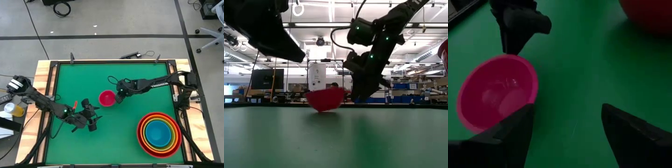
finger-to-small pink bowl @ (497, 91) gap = 17.5 centimetres
